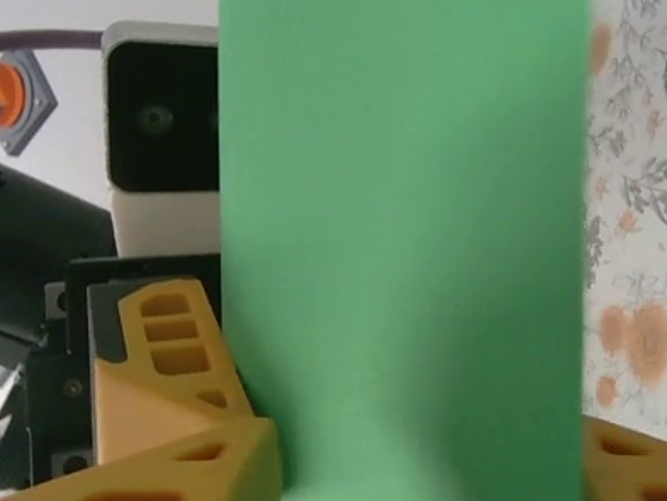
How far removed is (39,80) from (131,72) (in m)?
0.62

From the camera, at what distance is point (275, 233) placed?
10.3cm

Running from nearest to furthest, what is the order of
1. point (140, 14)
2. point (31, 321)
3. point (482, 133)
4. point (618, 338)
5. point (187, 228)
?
point (482, 133) < point (187, 228) < point (31, 321) < point (618, 338) < point (140, 14)

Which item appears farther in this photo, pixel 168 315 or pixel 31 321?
pixel 31 321

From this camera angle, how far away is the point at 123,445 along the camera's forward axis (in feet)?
0.41

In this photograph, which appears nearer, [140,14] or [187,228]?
[187,228]

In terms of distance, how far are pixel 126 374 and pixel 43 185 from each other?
161 millimetres

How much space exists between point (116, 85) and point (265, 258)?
3.68 inches

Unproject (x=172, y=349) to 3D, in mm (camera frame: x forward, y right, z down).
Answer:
(133, -30, 19)

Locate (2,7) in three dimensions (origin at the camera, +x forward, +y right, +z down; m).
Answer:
(0.707, -0.338, -0.250)

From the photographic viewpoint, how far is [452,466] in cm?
7.4

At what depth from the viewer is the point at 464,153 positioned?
6.6 centimetres

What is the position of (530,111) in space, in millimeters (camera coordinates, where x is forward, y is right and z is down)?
(60, 18, -13)

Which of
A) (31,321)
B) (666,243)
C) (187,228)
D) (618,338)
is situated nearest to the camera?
(187,228)

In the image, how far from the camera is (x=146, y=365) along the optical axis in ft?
0.42

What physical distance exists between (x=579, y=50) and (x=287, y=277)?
5.8 centimetres

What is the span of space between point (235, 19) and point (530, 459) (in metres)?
0.08

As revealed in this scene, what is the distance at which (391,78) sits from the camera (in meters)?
0.07

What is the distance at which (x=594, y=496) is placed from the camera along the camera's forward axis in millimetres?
68

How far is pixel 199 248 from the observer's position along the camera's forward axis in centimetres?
20.0

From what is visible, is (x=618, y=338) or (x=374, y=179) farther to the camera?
(x=618, y=338)

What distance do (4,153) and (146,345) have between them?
682mm

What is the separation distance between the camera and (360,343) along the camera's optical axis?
85 millimetres
